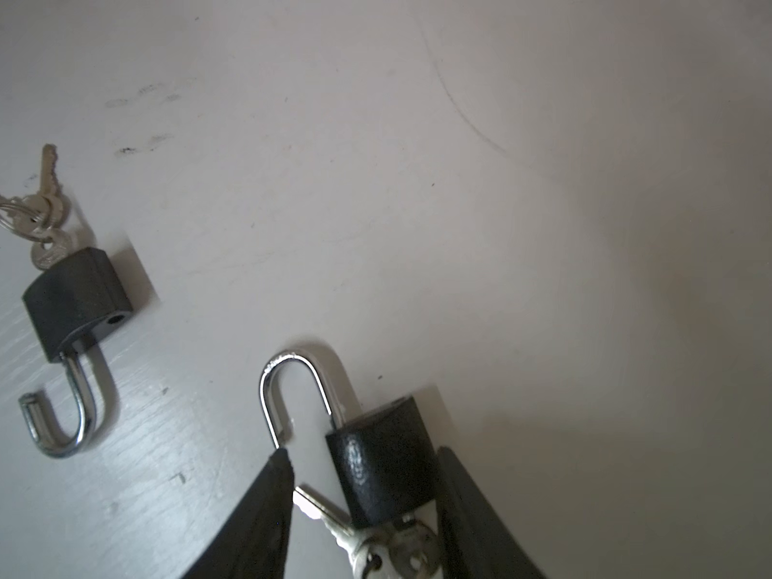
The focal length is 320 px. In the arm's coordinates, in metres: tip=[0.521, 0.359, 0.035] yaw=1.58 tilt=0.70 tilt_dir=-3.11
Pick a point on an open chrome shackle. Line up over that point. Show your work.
Open chrome shackle: pixel (294, 381)
Going straight down, the gripper lands at: (360, 456)
Error right in the image ≈ -0.025 m
Error up in the image ≈ 0.021 m
Image right, in the arm's axes = (cos(yaw), sin(yaw)) = (cos(1.58), sin(1.58)) = (-0.009, 1.000)
Image up, in the arm's axes = (-sin(yaw), cos(yaw)) = (-1.000, -0.009)
Move = error right · image right + error up · image up = -0.025 · (-0.009, 1.000) + 0.021 · (-1.000, -0.009) = (-0.021, -0.025) m
New position = tip + move = (0.521, 0.359) + (-0.021, -0.025) = (0.500, 0.334) m
Distance to move = √((-0.021)² + (-0.025)²) = 0.033 m
Lined up to begin with (within 0.02 m)? 0.033 ≥ 0.02, so no
